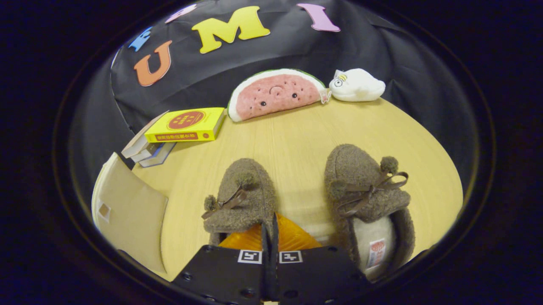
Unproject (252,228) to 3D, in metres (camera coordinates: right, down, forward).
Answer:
(-0.021, 0.076, 0.105)

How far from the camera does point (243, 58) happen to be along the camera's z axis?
47.7 centimetres

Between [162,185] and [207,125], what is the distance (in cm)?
23.7

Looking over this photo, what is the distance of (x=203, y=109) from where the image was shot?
0.442 meters

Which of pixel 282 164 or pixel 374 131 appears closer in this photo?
pixel 282 164

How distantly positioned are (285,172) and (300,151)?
6.1cm

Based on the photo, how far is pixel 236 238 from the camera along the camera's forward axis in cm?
8.4

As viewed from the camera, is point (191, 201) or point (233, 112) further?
point (233, 112)

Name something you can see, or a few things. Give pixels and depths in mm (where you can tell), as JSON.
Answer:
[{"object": "stacked books", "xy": [178, 131], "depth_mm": 325}, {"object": "watermelon plush", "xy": [275, 93], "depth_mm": 346}, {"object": "storage box", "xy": [129, 212]}]

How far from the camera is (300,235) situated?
0.091m

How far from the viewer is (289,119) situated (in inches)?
14.61

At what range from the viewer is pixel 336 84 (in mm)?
357

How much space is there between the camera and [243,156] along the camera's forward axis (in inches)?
10.92

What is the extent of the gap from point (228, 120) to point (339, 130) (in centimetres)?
36.4

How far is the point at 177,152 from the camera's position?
35.7cm

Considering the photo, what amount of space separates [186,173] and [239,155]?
14.3 centimetres

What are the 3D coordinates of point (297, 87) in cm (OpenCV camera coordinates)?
(6.1, -22.0, 34.0)

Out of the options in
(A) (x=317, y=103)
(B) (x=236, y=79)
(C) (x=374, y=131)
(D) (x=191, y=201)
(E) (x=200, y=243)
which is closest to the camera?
(E) (x=200, y=243)
